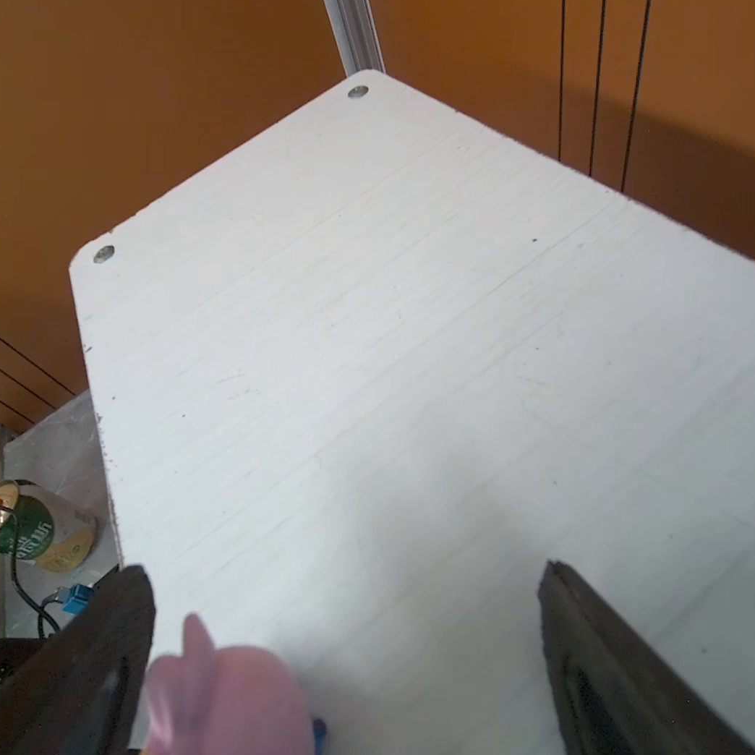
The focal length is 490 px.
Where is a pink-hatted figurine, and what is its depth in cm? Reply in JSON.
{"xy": [227, 706], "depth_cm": 7.8}
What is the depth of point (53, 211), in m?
0.617
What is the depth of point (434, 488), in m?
0.130
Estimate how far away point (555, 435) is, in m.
0.128
